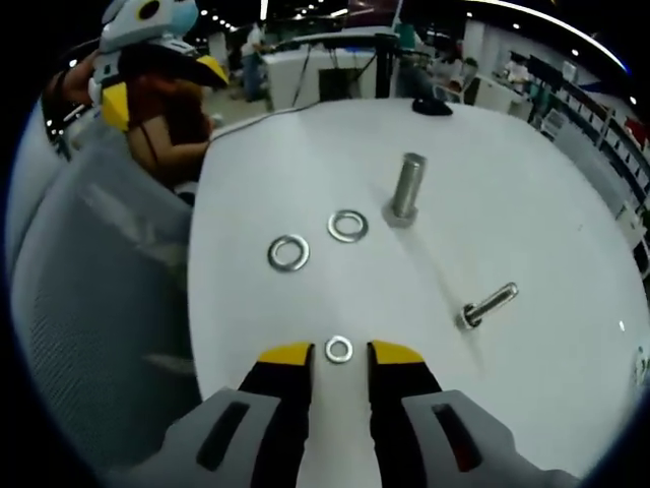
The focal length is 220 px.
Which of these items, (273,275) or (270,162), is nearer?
(273,275)

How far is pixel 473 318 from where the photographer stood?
12.3cm

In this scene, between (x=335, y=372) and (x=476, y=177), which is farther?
(x=476, y=177)

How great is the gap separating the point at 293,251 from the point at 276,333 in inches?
2.76

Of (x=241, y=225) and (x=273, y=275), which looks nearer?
(x=273, y=275)

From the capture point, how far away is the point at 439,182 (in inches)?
9.06

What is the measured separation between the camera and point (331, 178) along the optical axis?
9.22 inches

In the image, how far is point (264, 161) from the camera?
0.262 meters

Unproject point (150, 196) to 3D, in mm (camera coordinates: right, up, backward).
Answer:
(-201, 57, -170)

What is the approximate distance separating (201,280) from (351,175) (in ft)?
0.630

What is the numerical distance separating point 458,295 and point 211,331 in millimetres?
198

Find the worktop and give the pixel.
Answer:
(529, 153)

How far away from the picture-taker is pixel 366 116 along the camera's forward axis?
1.129 ft

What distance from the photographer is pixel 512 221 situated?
0.643 ft

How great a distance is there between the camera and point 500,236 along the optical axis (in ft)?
0.601

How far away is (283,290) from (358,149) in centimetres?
21.1

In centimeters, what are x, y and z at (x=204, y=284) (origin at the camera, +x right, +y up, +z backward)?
(-11.2, -3.1, -16.3)

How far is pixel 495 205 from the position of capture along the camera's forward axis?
210 millimetres
